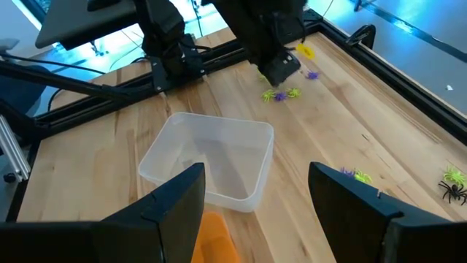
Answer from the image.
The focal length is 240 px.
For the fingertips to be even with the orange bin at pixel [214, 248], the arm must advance 15.2 centimetres.
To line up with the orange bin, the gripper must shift left.
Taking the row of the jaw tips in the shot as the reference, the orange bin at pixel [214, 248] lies below it.
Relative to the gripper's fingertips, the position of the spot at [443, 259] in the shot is lower.
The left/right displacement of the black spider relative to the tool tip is 27.3 centimetres right.
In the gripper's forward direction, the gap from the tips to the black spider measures 16.5 centimetres.
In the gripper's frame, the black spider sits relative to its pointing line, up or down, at 12.5 centimetres down.
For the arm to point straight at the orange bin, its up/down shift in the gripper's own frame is 20.9 centimetres down.
